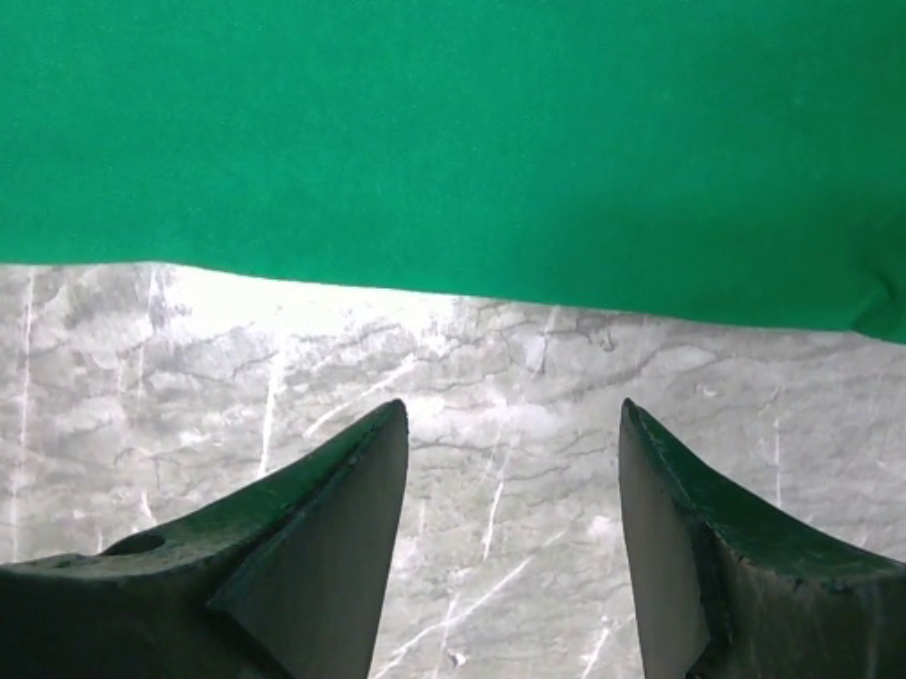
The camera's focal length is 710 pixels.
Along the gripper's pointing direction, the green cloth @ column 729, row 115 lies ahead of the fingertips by 7.2 centimeters.
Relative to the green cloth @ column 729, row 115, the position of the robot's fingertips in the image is lower.
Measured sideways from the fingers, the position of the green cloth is 5.3 centimeters right.
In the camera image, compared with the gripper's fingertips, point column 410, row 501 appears lower.
